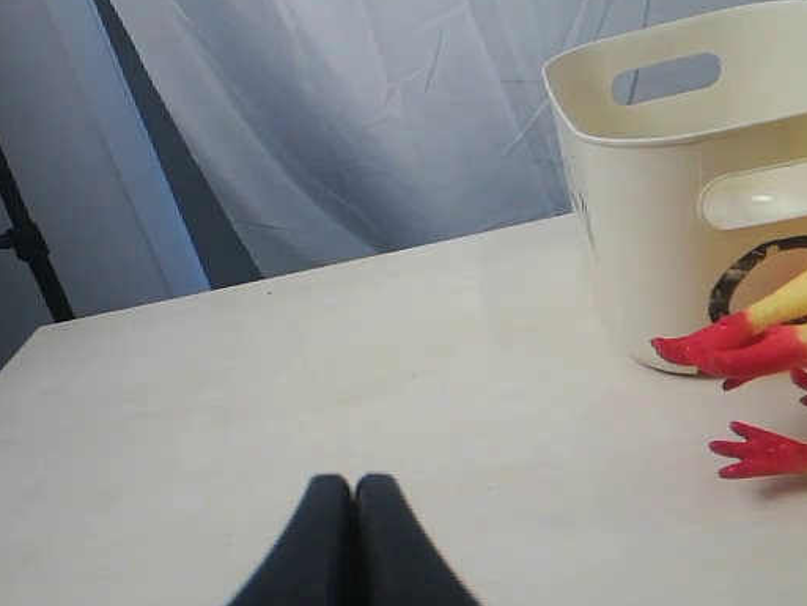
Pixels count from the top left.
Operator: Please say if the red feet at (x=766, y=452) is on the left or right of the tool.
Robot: right
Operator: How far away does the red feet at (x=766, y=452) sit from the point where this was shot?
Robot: ~33.6 centimeters
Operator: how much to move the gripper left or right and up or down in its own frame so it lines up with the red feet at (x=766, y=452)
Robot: right by 17.9 centimeters / down by 9.9 centimeters
